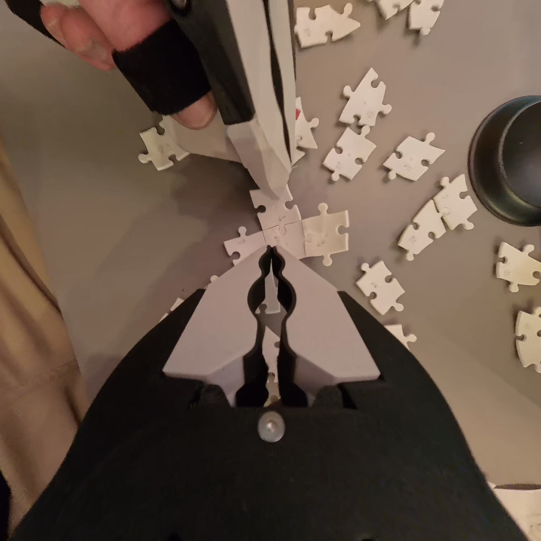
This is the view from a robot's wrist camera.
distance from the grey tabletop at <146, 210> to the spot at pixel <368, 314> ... 16 centimetres.
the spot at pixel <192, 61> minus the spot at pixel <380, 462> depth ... 4 centimetres.
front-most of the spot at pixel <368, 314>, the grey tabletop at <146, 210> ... The spot at pixel <368, 314>.
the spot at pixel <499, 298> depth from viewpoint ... 17 centimetres.
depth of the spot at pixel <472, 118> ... 16 centimetres.
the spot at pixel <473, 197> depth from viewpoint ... 16 centimetres.
